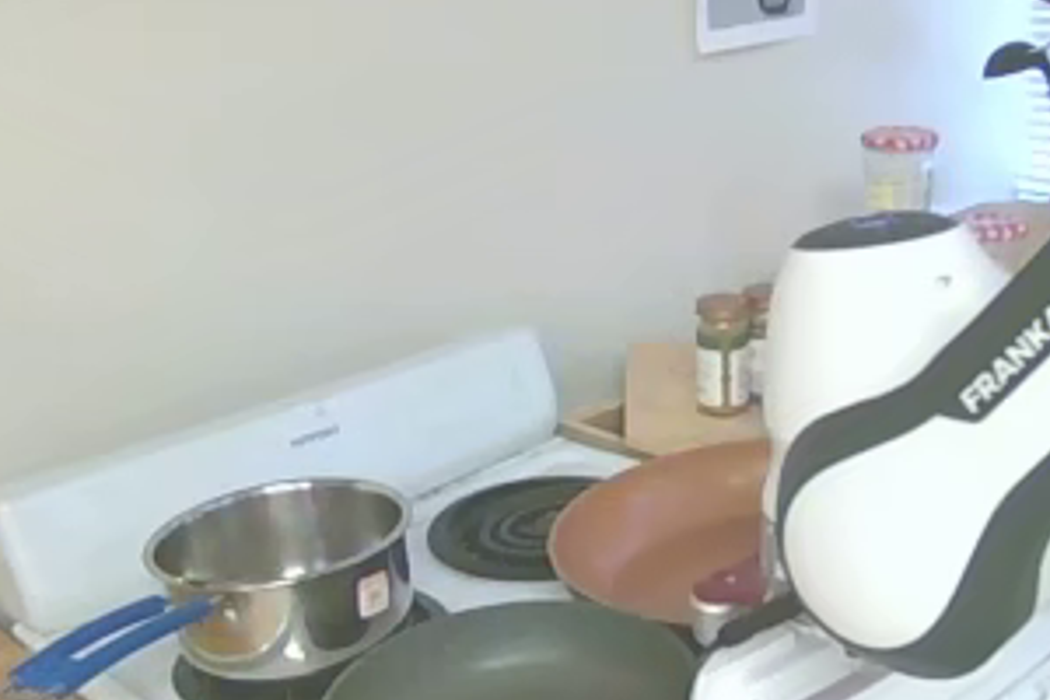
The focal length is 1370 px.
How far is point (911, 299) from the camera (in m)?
0.535
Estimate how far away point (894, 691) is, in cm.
64.4
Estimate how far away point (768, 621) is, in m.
0.592
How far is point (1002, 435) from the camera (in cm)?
41.7
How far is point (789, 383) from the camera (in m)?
0.569
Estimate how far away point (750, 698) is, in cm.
57.9
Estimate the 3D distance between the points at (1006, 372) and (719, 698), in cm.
22.5
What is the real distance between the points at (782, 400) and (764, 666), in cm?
11.4
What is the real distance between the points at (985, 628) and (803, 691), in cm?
16.7
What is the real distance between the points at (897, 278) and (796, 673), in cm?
17.7
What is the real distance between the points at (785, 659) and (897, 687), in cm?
8.6
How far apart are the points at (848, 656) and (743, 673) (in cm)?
5.8
